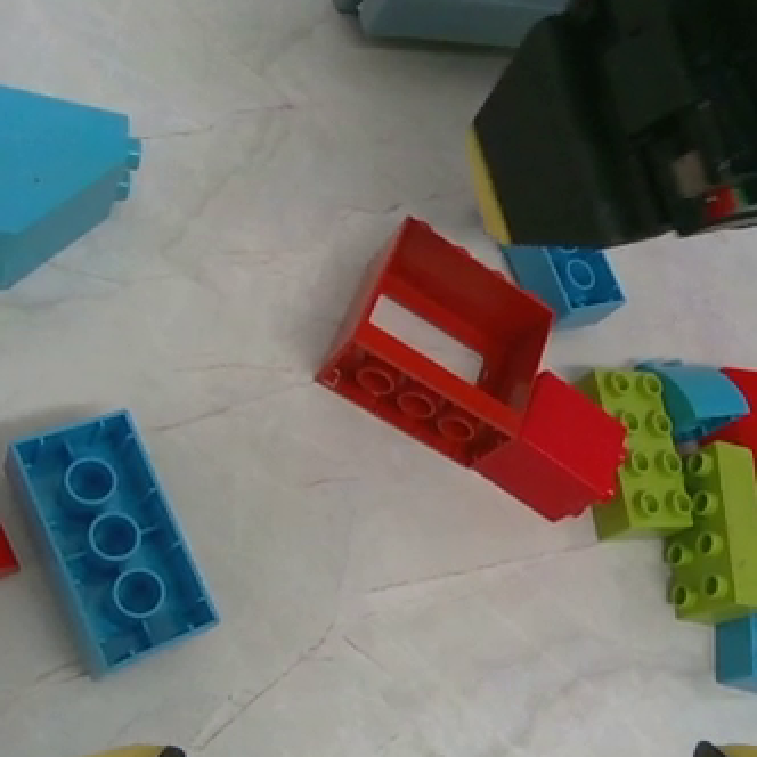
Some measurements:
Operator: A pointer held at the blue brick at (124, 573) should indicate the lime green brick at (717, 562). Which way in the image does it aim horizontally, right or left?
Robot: Right
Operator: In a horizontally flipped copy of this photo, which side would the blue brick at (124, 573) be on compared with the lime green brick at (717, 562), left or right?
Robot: Right
